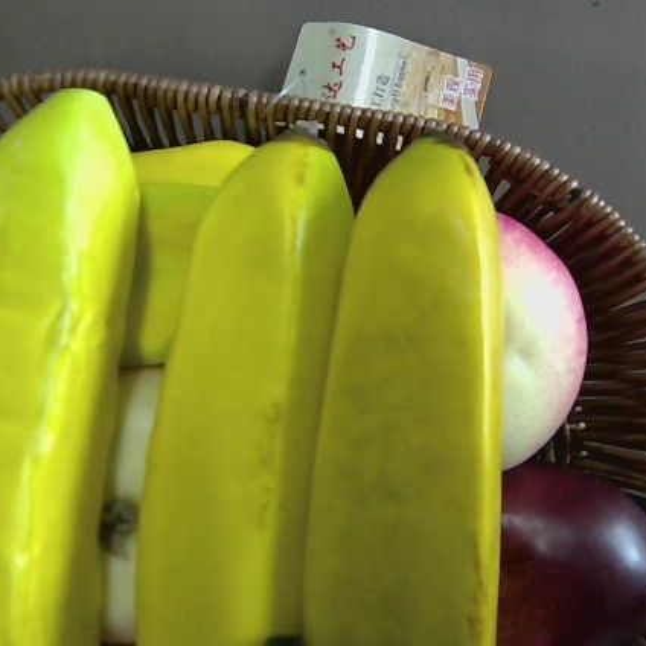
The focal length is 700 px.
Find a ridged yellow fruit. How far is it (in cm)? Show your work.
Pixel: (404, 535)
Edge pixels: (326, 390), (498, 395)
Apparent span = sqrt((498 - 326)^2 + (395 - 390)^2) = 172 px
Real span: about 3.6 cm
Depth = focal length * real span / apparent span = 700 * 3.6 / 172 = 14.7 cm
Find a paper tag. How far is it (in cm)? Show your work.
Pixel: (343, 63)
Edge pixels: (293, 54), (486, 89)
Apparent span = sqrt((486 - 293)^2 + (89 - 54)^2) = 196 px
Real span: about 7.2 cm
Depth = focal length * real span / apparent span = 700 * 7.2 / 196 = 25.7 cm
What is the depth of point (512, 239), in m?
0.185
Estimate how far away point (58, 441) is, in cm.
14.6
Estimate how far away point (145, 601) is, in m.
0.148
